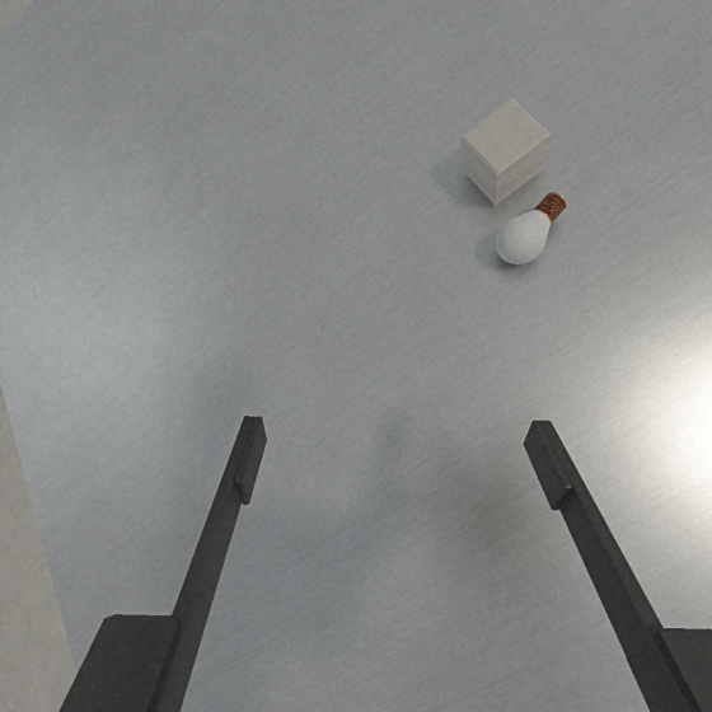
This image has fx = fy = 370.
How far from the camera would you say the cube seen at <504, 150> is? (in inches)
I'd estimate 7.2 in.
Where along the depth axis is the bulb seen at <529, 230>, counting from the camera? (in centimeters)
About 17.9 cm.
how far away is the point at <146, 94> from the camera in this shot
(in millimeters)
The camera is 324 mm from the point at <146, 94>.
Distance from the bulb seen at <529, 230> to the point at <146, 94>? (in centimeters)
34.5 cm
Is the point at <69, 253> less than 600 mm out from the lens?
Yes
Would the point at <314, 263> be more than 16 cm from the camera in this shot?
Yes
